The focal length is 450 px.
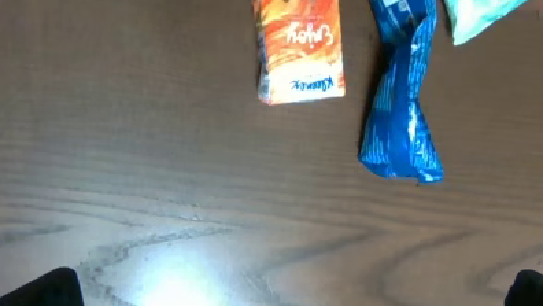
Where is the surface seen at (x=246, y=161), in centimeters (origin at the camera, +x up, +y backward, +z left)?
(-0.6, -31.6, 1.8)

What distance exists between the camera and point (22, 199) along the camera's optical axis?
0.29m

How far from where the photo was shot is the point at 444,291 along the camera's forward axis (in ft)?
1.21

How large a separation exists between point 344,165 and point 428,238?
97 millimetres

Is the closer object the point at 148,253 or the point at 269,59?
the point at 269,59

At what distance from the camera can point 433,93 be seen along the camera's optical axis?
339mm

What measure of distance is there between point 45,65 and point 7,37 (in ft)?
0.09

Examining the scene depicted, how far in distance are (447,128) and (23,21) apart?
305 mm

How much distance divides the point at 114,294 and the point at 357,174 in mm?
191

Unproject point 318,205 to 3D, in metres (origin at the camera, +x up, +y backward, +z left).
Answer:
(-0.039, -0.333, -0.036)

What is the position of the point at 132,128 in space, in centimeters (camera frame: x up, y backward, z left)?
(1.6, -29.5, 9.1)

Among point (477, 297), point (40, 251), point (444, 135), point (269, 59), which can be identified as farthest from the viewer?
point (477, 297)

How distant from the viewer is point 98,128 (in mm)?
291

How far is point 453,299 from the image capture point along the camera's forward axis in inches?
14.67

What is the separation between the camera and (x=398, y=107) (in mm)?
287

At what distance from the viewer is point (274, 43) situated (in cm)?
27.1

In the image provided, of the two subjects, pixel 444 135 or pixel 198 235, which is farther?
pixel 444 135

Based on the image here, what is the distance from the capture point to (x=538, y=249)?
38.4 cm

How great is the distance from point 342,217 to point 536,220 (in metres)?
0.18

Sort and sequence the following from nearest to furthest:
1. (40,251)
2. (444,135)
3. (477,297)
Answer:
1. (40,251)
2. (444,135)
3. (477,297)

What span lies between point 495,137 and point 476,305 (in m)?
0.14

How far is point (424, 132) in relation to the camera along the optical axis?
0.965 ft

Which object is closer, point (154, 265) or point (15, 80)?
point (15, 80)
